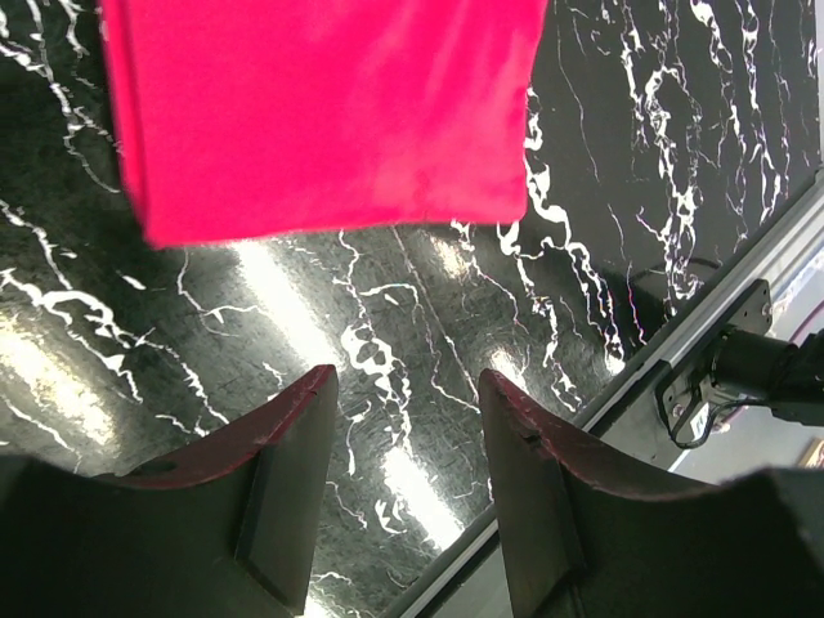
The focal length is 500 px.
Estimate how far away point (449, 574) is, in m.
0.398
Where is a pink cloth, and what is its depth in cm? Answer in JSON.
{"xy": [271, 116], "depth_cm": 23.4}
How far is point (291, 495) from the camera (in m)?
0.096
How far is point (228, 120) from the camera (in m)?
0.225
